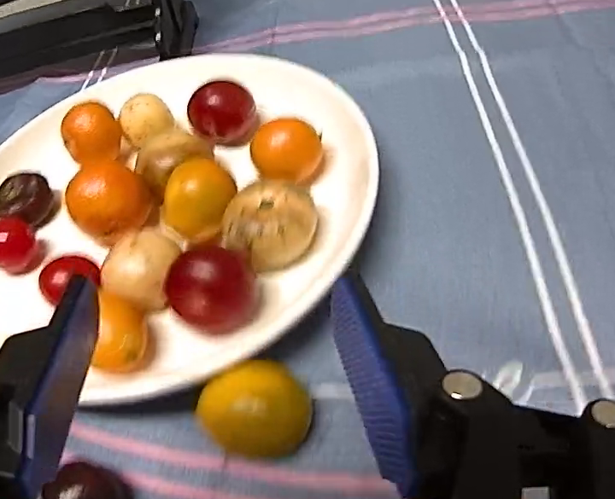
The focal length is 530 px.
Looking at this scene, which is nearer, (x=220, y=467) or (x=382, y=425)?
(x=382, y=425)

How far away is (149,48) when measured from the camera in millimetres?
441

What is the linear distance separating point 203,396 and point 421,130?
19.0cm

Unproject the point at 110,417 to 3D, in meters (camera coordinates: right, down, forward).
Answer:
(-0.083, 0.077, 0.213)

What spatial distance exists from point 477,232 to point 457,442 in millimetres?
178

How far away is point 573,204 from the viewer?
238mm

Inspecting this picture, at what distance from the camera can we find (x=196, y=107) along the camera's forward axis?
296mm

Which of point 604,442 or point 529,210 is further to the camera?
point 529,210

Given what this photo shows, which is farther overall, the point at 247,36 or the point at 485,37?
the point at 247,36

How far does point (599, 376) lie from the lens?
183 millimetres

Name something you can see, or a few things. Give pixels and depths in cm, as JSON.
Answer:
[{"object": "yellow fruit", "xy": [254, 407], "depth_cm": 18.0}]

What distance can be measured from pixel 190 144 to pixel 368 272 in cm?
11.9

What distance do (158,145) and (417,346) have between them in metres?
0.219

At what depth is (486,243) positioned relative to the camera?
0.778 ft

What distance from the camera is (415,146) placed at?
286mm

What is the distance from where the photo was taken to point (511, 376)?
193 mm

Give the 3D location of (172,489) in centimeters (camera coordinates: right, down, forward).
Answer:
(-4.9, 9.8, 19.0)

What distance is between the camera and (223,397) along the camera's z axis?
7.24 inches
